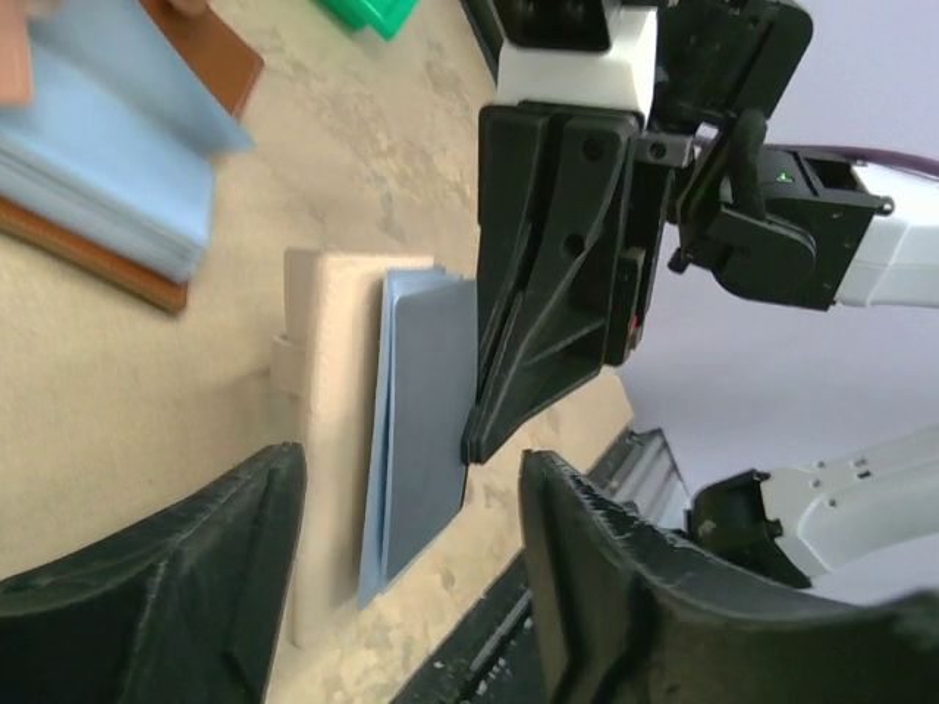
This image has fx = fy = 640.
### What horizontal direction, left or right, takes the dark grey card to the brown wallet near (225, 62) in this picture?
A. left
B. right
A

### When the brown wallet is moved over to the dark grey card, does it end up farther from the camera or closer to it?
A. farther
B. closer
B

### Compared to the dark grey card, which way vertically is the brown wallet in the image, down or up?
A. up
B. down
A

